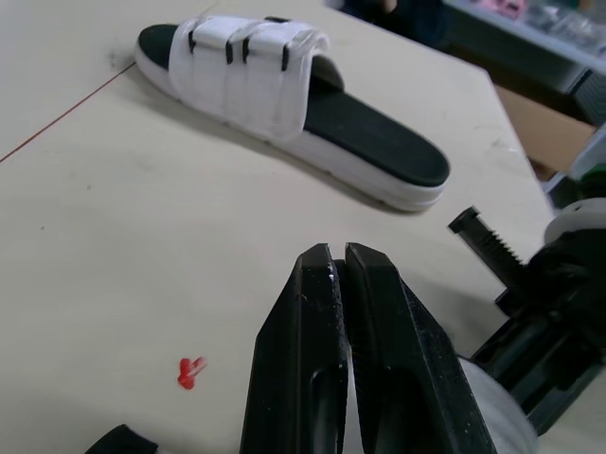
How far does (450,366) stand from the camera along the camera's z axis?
0.06 meters

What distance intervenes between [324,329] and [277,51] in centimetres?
21.6

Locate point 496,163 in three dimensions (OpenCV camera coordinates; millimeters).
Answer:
(200, -67, 392)

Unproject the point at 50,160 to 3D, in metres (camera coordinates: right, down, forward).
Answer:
(-0.148, -0.038, 0.213)

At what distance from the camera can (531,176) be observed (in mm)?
399

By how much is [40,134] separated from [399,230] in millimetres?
237

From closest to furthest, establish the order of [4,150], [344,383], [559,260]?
[344,383] → [559,260] → [4,150]

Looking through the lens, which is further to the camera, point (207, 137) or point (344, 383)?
point (207, 137)

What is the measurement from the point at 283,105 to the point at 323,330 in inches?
8.21

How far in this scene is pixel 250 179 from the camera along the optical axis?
251 millimetres

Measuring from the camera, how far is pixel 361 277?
0.251 feet

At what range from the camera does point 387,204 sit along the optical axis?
277 millimetres

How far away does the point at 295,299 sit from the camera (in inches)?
2.82

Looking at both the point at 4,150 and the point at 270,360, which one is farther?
the point at 4,150

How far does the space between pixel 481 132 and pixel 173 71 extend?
0.34m

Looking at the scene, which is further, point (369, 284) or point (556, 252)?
point (556, 252)

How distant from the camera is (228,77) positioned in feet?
0.81

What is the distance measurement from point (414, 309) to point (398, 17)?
988 millimetres

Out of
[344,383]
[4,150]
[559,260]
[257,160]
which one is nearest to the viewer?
[344,383]

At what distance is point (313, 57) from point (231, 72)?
2.38 inches

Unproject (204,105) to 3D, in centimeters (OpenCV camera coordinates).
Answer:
(-7.1, -8.5, 26.0)

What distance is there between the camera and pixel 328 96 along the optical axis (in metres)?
0.30

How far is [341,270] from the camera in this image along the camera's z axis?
3.51 inches
